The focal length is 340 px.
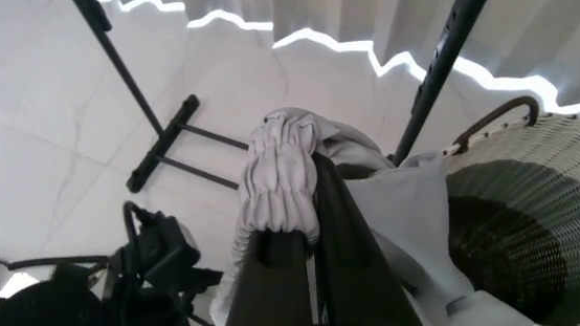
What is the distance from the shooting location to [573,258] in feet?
2.47

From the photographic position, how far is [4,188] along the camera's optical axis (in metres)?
1.08

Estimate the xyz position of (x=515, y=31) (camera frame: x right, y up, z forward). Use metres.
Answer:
(0.703, 0.408, 1.090)

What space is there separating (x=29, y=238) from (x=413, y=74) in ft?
4.65

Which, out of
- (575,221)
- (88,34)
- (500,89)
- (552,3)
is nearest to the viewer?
(575,221)

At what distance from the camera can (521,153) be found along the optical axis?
683 mm

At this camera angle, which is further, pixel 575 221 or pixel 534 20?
pixel 534 20

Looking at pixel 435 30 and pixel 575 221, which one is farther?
pixel 435 30

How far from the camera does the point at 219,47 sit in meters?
1.41

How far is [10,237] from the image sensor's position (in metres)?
1.00

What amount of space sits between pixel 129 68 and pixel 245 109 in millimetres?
548

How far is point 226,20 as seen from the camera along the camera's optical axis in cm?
148.9

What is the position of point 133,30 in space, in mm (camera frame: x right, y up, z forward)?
(-700, 592, 1484)

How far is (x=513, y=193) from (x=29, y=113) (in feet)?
5.25

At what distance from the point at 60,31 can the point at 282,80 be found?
1.08 meters

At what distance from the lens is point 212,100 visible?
1.26 m

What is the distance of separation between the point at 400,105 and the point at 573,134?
63.5cm

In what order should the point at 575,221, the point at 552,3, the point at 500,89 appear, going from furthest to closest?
the point at 500,89
the point at 552,3
the point at 575,221

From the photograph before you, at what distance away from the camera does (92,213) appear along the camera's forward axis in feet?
3.38

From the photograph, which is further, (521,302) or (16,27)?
(16,27)

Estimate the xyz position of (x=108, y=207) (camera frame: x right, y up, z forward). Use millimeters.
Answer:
(-575, -139, 1040)

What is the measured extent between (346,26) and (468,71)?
47.4 cm

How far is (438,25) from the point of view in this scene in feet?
3.72
